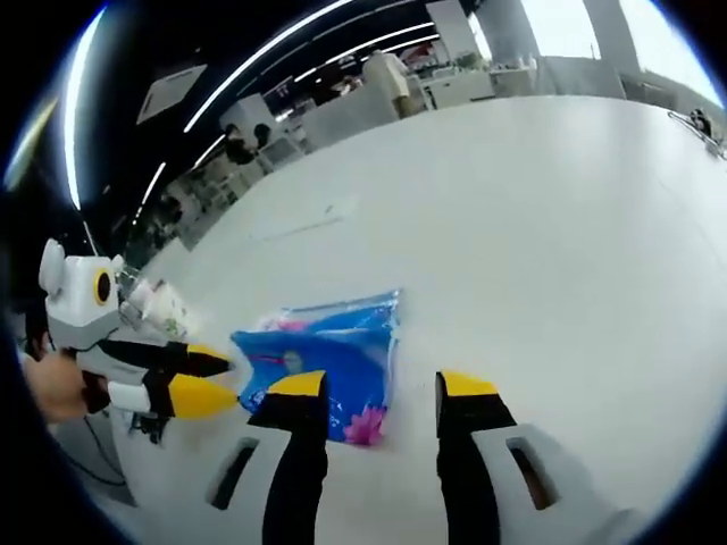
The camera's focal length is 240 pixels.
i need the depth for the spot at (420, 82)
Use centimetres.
Approximately 215.1 cm
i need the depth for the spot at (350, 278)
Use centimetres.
Approximately 22.4 cm
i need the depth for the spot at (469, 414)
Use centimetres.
Approximately 6.7 cm
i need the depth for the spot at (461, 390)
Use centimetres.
Approximately 8.3 cm
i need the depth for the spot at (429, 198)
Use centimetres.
Approximately 27.2 cm
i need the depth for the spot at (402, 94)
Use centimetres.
Approximately 200.1 cm
